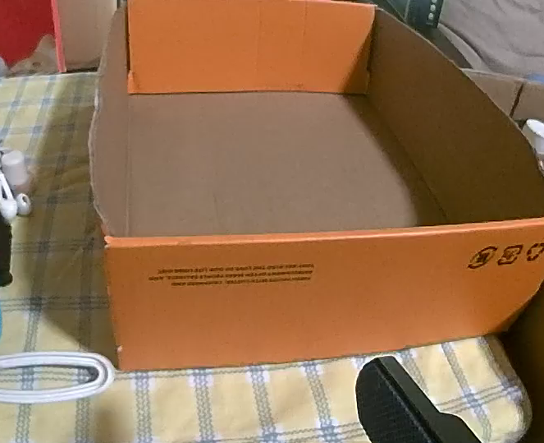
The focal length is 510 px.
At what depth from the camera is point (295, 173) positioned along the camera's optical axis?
38.3 centimetres

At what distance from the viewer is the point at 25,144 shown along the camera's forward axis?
37.0cm

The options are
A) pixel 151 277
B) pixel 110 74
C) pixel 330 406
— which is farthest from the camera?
pixel 110 74

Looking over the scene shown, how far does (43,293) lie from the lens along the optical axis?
10.51 inches

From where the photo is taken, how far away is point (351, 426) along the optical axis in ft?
0.777

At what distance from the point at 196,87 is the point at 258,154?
107 millimetres

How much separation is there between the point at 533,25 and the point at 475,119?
32.19 inches

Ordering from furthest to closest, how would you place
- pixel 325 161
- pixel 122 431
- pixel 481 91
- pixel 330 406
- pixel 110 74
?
pixel 325 161
pixel 481 91
pixel 110 74
pixel 330 406
pixel 122 431

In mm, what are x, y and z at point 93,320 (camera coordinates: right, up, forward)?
(-96, -55, 261)

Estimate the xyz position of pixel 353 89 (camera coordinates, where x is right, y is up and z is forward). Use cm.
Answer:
(8.4, 12.8, 48.8)

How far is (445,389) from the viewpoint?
0.851 ft

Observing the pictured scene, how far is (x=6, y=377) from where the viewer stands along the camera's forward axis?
8.75 inches

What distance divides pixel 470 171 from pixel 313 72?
19.1cm

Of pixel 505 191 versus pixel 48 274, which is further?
pixel 505 191

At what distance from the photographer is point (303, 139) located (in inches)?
16.55

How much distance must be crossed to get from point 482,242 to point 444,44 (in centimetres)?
61.0

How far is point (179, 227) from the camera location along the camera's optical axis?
0.323 m

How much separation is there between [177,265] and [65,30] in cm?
73.9

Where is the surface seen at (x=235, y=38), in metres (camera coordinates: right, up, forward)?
(-0.028, 0.162, 0.430)

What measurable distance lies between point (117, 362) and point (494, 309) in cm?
21.0

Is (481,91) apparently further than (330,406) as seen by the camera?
Yes

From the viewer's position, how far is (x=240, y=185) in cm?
36.3

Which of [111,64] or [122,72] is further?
[122,72]
